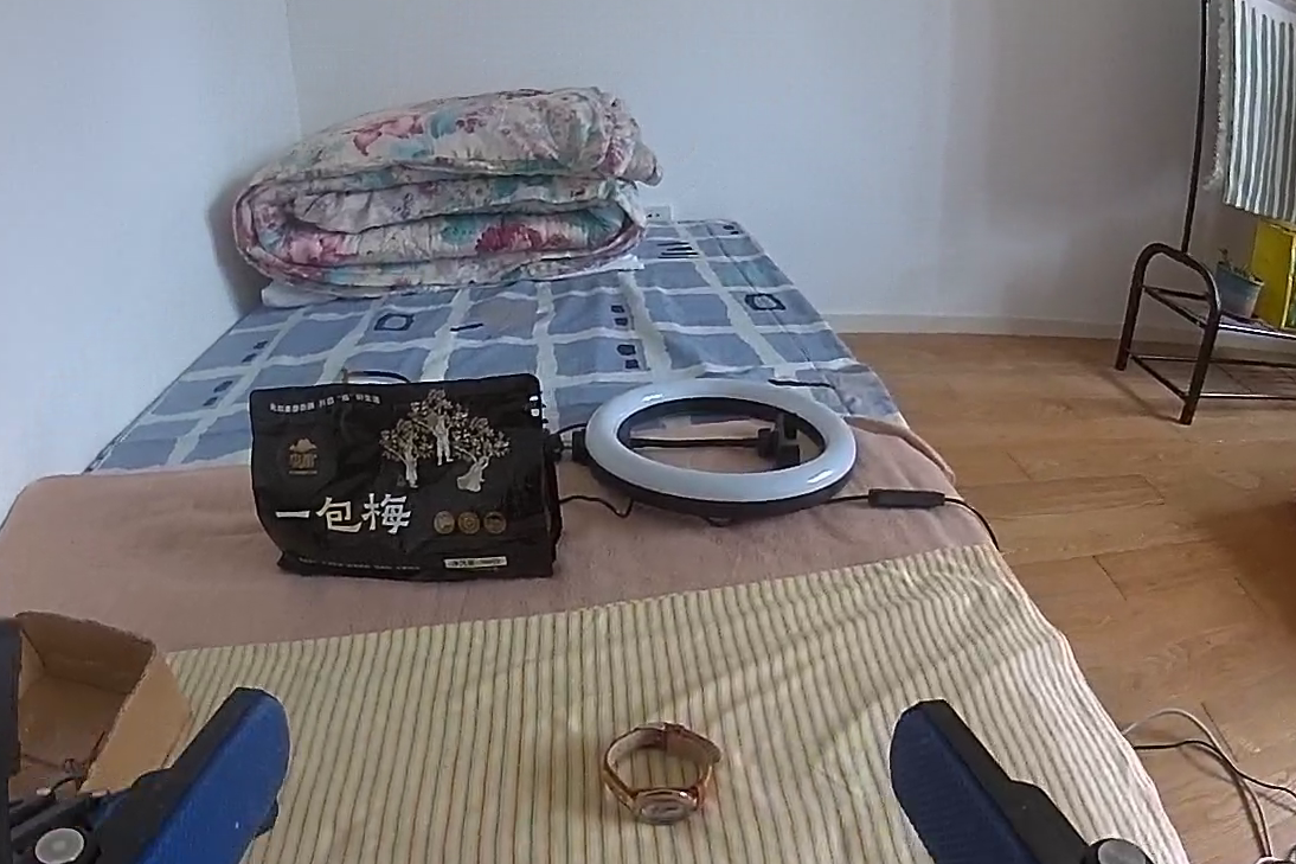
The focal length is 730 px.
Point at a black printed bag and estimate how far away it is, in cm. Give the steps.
Location: (396, 480)
Endpoints: (401, 383), (409, 578)
Span in the image = √((409 − 401)² + (578 − 383)²) = 195 px
Physical span ≈ 14.9 cm
Distance = focal length × physical span / span in the image = 730 × 14.9 / 195 = 55.8 cm
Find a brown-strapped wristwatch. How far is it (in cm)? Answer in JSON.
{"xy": [659, 807], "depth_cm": 35.7}
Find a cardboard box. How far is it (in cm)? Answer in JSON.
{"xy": [100, 699], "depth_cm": 42.8}
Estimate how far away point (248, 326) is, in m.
1.189
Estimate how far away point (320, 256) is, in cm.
117.4
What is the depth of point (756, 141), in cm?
154.6
